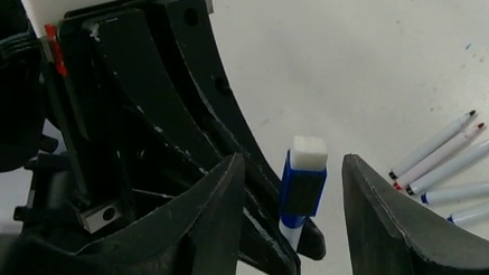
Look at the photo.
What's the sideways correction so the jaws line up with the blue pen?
right: 0.004 meters
